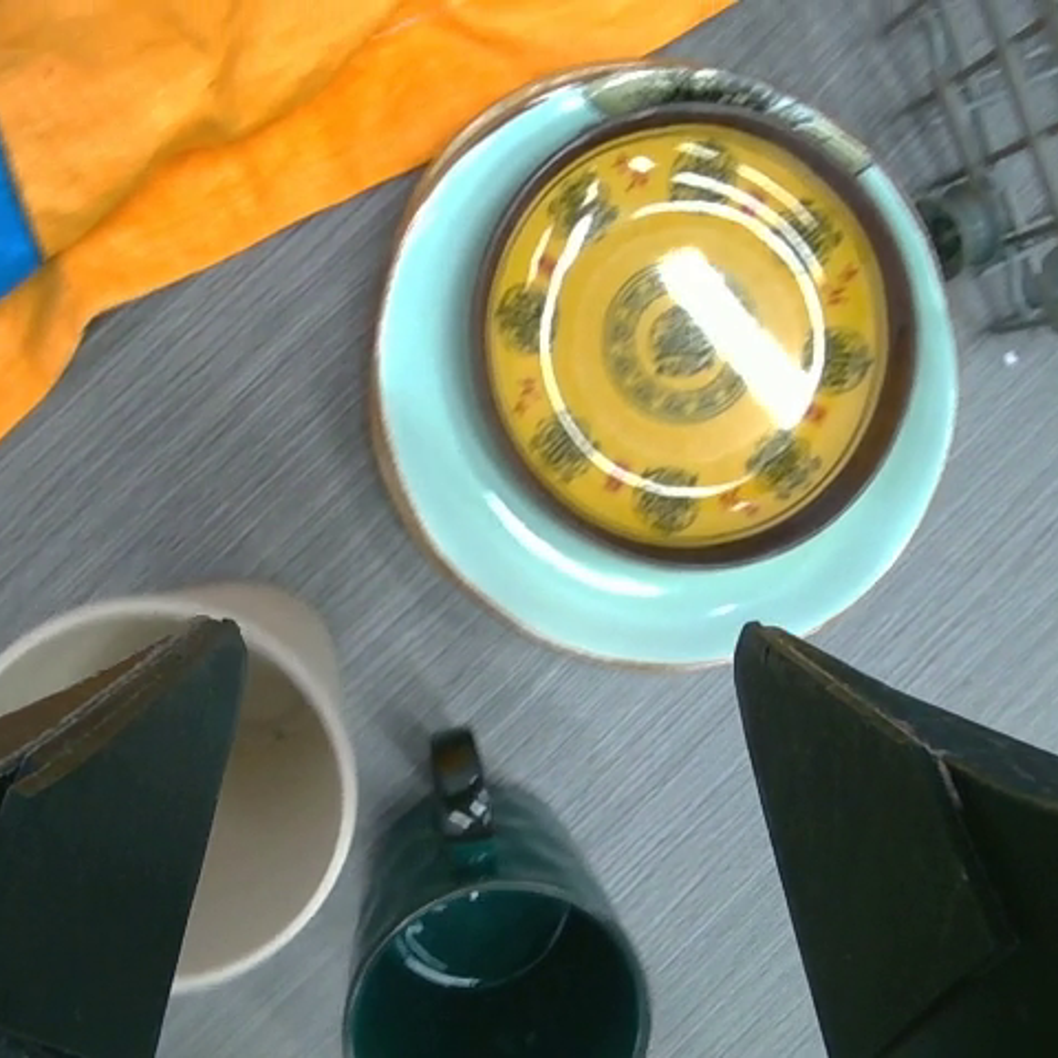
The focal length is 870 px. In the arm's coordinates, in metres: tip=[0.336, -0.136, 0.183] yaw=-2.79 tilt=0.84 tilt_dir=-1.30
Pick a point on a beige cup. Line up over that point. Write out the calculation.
Beige cup: pixel (287, 814)
Spot straight below the gripper: (451, 571)
Error right in the picture ≈ -0.048 m
Error up in the picture ≈ -0.067 m
Picture right, in the arm's axes = (cos(yaw), sin(yaw)) = (cos(-2.79), sin(-2.79)) = (-0.939, -0.344)
Picture up, in the arm's axes = (-sin(yaw), cos(yaw)) = (0.344, -0.939)
Move = error right * picture right + error up * picture up = -0.048 * (-0.939, -0.344) + (-0.067) * (0.344, -0.939) = (0.022, 0.079) m
Target = tip + move = (0.336, -0.136) + (0.022, 0.079) = (0.358, -0.057) m
Distance to move = sqrt(0.022^2 + 0.079^2) = 0.082 m
Lined up to begin with (within 0.02 m)? 0.082 >= 0.02, so no
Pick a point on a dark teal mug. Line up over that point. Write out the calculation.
Dark teal mug: pixel (497, 953)
Spot straight below the gripper: (451, 571)
Error right in the picture ≈ 0.019 m
Error up in the picture ≈ -0.146 m
Picture right, in the arm's axes = (cos(yaw), sin(yaw)) = (cos(-2.79), sin(-2.79)) = (-0.939, -0.344)
Picture up, in the arm's axes = (-sin(yaw), cos(yaw)) = (0.344, -0.939)
Move = error right * picture right + error up * picture up = 0.019 * (-0.939, -0.344) + (-0.146) * (0.344, -0.939) = (-0.068, 0.131) m
Target = tip + move = (0.336, -0.136) + (-0.068, 0.131) = (0.268, -0.005) m
Distance to move = sqrt((-0.068)^2 + 0.131^2) = 0.148 m
Lined up to begin with (within 0.02 m)? 0.148 >= 0.02, so no
